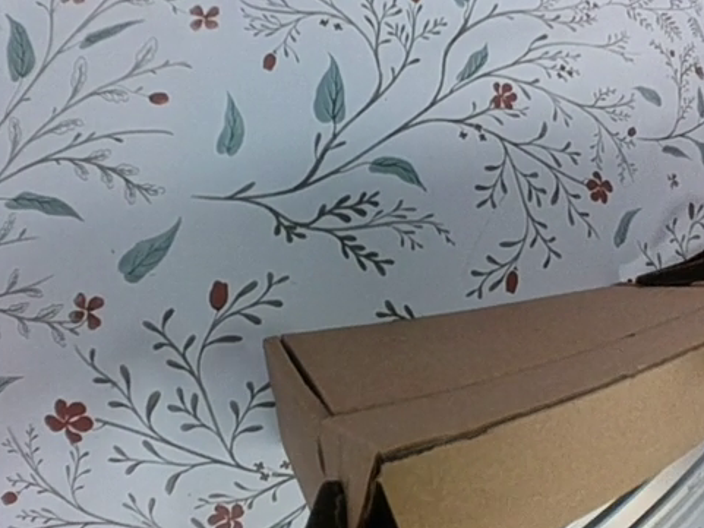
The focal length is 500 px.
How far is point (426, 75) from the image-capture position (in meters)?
0.22

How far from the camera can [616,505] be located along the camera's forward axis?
0.817ft

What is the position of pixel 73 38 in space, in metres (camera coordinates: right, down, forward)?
(-0.120, -0.096, 0.177)

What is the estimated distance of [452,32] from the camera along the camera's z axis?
0.23 metres

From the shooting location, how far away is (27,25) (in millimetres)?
171

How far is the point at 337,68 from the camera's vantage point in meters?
0.21

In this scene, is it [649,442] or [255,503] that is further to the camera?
[255,503]

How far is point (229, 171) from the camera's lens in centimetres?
19.5

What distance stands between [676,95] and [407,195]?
8.49 inches

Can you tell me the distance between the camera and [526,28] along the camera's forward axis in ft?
0.78

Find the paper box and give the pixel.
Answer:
(574, 416)

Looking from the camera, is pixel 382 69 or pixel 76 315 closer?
pixel 76 315

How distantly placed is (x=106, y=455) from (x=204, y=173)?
0.405 ft

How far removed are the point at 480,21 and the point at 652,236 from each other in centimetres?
15.7

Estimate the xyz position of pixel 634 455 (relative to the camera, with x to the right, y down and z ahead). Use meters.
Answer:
(0.083, 0.057, 0.125)

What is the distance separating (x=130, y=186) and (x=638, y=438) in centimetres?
20.0

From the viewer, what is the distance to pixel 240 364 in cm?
19.5

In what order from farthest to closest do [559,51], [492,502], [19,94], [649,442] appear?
[559,51] > [19,94] > [649,442] > [492,502]
